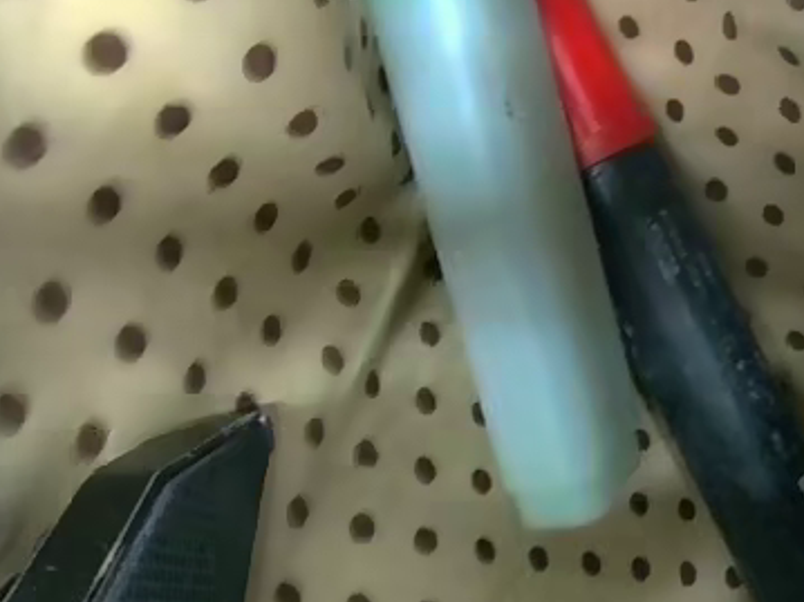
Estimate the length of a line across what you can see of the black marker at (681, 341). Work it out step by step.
Actual size ≈ 1.6 cm
Edges: (630, 367), (742, 311)
Size in the image = √((742 - 630)² + (367 - 311)²) = 125 px
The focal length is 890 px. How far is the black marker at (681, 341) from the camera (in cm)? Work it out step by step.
Depth = focal length · actual size / size in the image = 890 · 1.6 / 125 = 11.4 cm
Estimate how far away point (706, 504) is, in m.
0.121
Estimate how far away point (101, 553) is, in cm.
6.5
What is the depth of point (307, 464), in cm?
10.7
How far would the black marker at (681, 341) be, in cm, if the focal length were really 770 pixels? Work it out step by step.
Depth = focal length · actual size / size in the image = 770 · 1.6 / 125 = 9.9 cm
